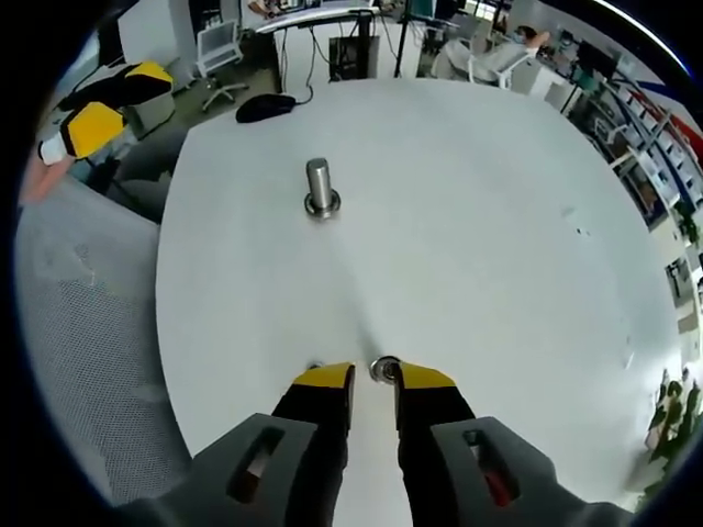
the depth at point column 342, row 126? 31.2 centimeters or so.
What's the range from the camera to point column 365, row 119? Point column 365, row 119 sits about 32.5 centimeters away.
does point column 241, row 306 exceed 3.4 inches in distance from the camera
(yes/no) yes
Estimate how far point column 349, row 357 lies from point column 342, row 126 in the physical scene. About 31.6 centimeters, straight-line.
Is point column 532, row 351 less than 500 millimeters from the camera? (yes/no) yes
